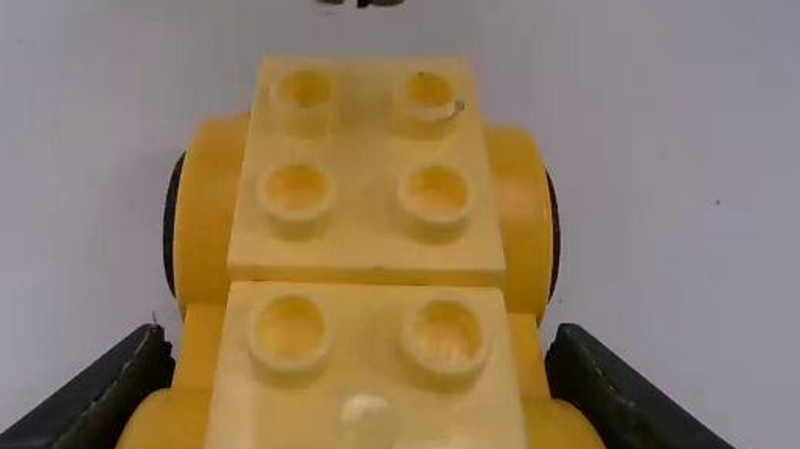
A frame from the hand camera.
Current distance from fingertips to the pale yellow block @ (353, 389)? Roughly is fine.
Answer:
3 centimeters
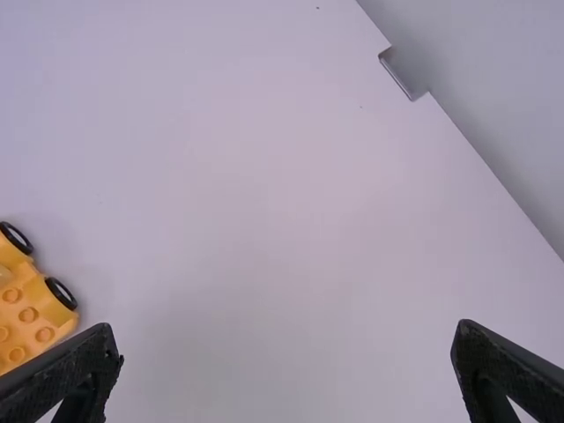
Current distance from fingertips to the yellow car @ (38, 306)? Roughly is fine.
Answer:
19 centimeters
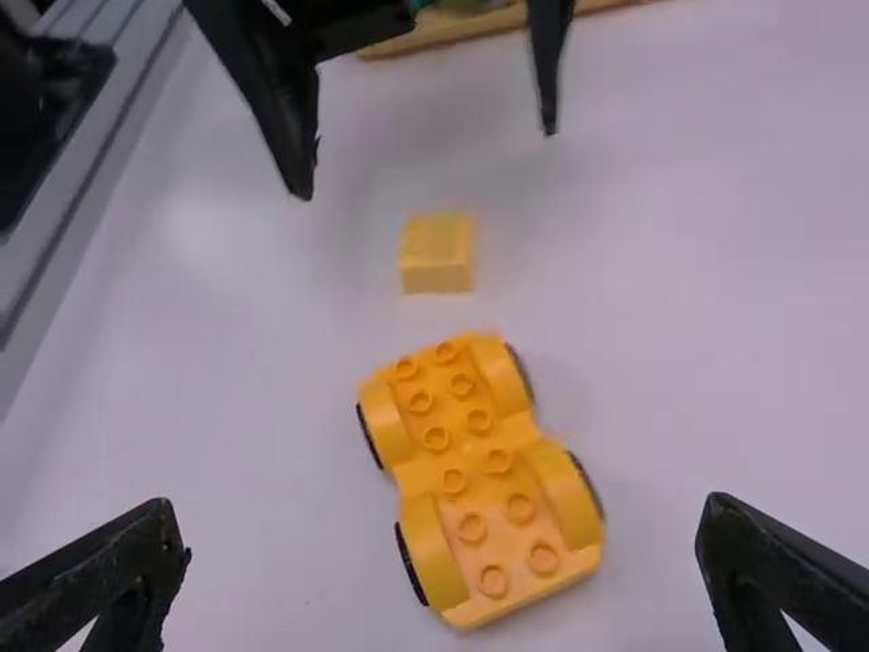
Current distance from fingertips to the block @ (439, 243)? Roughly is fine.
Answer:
17 centimeters
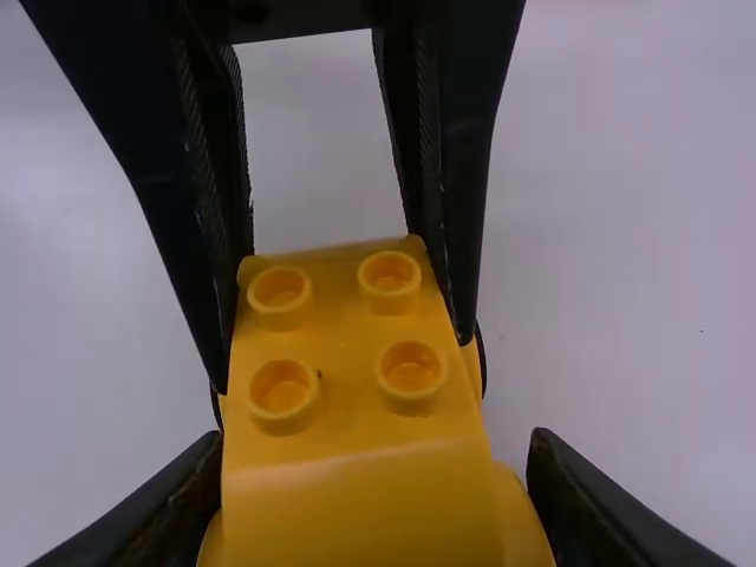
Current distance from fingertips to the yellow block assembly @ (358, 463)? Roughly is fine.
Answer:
3 centimeters
